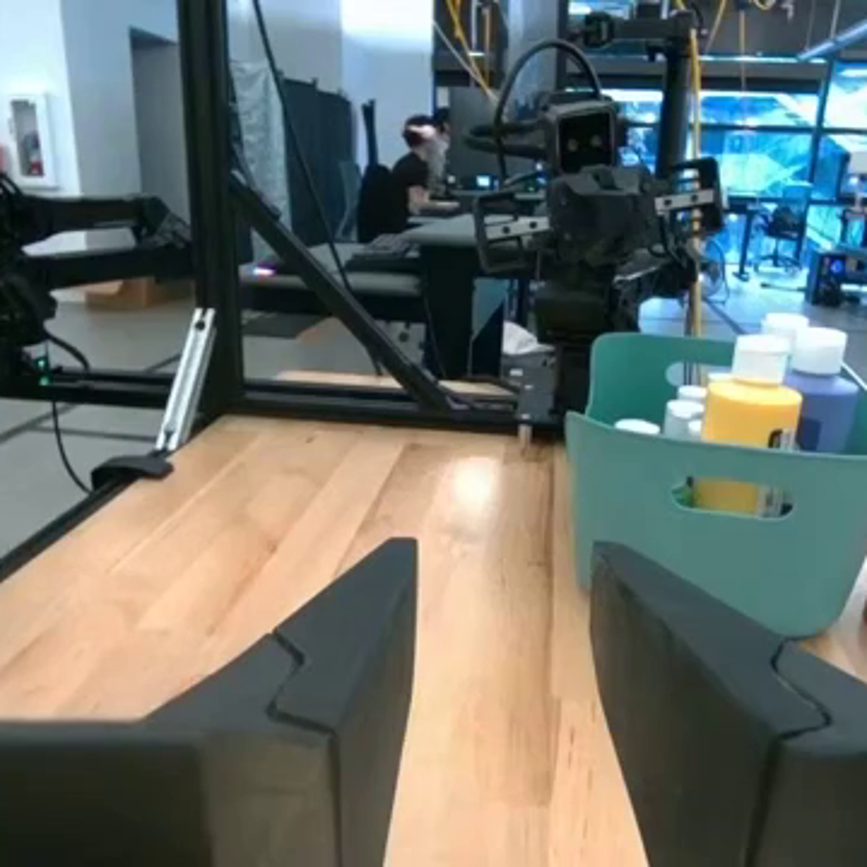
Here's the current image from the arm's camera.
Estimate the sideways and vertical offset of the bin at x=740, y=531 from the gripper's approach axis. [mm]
Right by 144 mm / down by 133 mm
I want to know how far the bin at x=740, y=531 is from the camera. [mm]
406 mm
